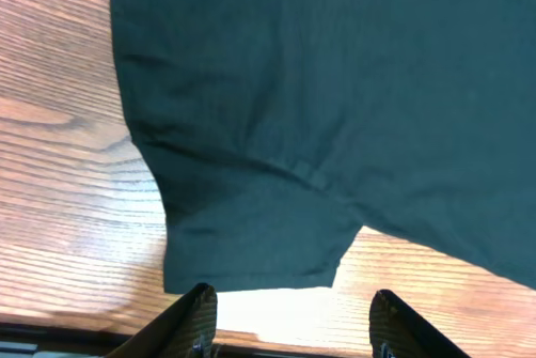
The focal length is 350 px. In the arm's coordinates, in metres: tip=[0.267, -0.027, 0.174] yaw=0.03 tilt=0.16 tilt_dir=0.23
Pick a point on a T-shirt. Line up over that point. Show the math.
T-shirt: pixel (414, 110)
Spot straight below the gripper: (257, 124)
Error right in the image ~ 0.124 m
Error up in the image ~ 0.008 m
Image right, in the arm's axes = (cos(yaw), sin(yaw)) = (cos(0.03), sin(0.03)) = (1.000, 0.030)
Image up, in the arm's axes = (-sin(yaw), cos(yaw)) = (-0.030, 1.000)
Move = error right * image right + error up * image up = 0.124 * (1.000, 0.030) + 0.008 * (-0.030, 1.000) = (0.124, 0.012) m
Goal = tip + move = (0.267, -0.027) + (0.124, 0.012) = (0.391, -0.015) m
Length of the move = sqrt(0.124**2 + 0.012**2) = 0.125 m
Lined up to begin with (within 0.02 m)? 0.125 >= 0.02, so no
